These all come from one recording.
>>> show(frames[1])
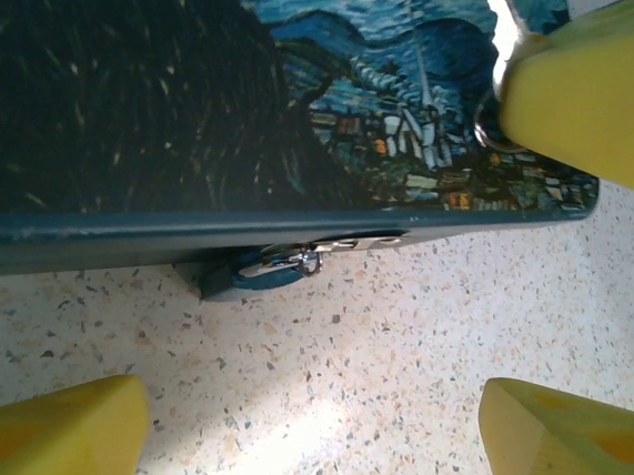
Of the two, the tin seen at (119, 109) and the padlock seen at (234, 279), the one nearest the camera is the tin.
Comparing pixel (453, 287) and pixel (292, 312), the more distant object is pixel (453, 287).
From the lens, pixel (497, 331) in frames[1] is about 21.0 cm away.
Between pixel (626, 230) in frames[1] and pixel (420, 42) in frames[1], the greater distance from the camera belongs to pixel (626, 230) in frames[1].
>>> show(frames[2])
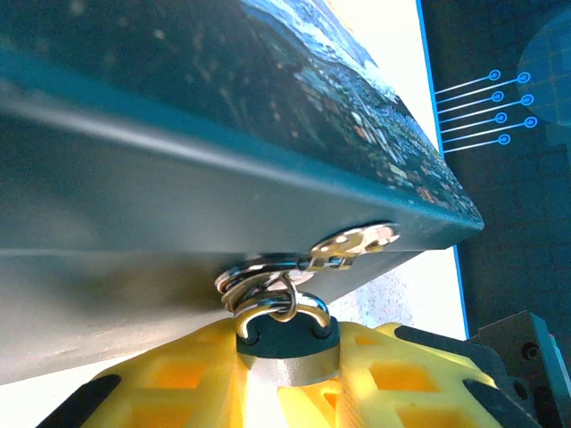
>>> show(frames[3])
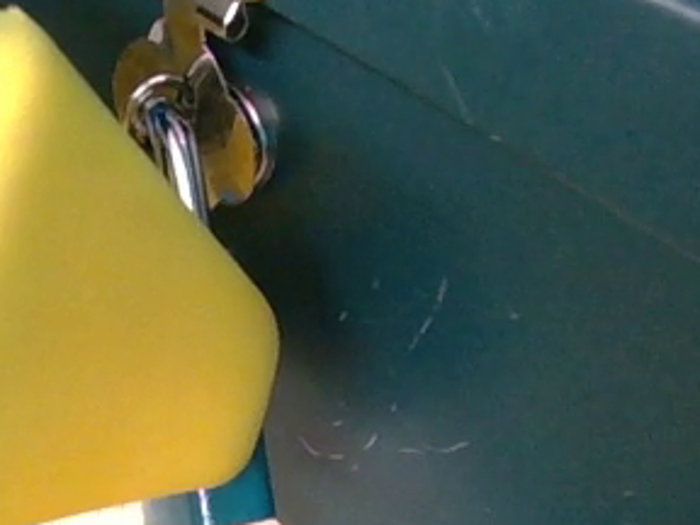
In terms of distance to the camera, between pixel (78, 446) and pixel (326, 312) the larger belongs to pixel (326, 312).
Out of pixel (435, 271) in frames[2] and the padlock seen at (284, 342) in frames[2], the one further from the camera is pixel (435, 271) in frames[2].
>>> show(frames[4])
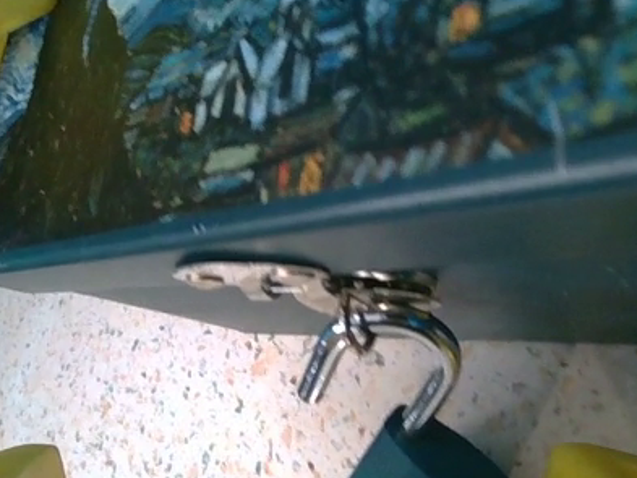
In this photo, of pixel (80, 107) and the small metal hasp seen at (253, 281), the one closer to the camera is the small metal hasp seen at (253, 281).
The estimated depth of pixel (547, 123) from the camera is 4.5 cm.
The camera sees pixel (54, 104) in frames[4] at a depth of 10.8 cm.
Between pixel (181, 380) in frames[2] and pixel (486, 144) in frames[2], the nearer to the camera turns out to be pixel (181, 380) in frames[2].
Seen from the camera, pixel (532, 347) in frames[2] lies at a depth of 12.7 cm.
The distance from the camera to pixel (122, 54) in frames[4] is 9.4 cm.
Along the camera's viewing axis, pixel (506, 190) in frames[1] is 9.5 cm out.
